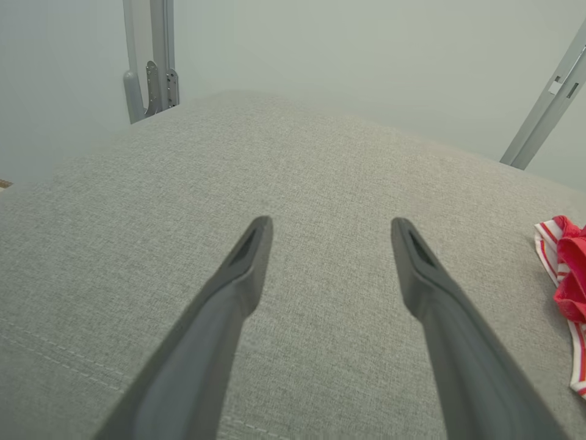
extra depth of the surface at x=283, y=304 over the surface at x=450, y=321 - 5 in
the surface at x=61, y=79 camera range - 24 in
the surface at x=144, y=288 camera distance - 8 in
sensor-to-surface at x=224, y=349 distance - 3 in
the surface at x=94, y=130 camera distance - 29 in
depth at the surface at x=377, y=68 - 28 in
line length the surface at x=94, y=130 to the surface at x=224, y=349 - 34 in
